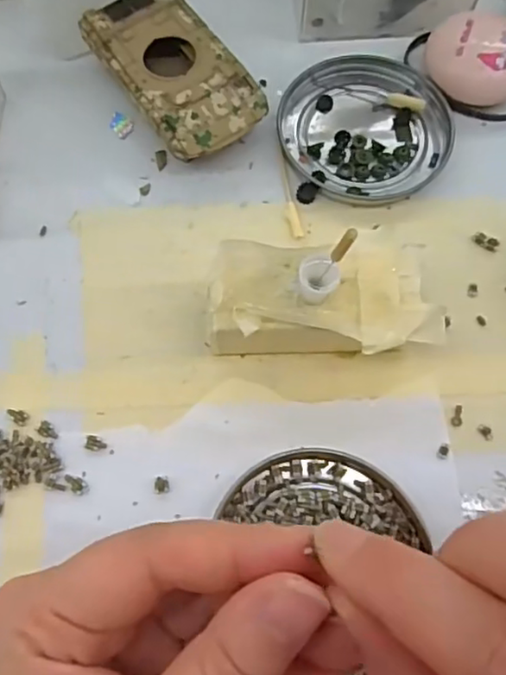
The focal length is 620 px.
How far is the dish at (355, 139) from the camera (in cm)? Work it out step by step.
Opposite edges: (276, 130), (454, 130)
Actual span ≈ 8.4 cm
Apparent span = 454 - 276 = 178 px
Depth = focal length × actual span / apparent span = 620 × 8.4 / 178 = 29.3 cm
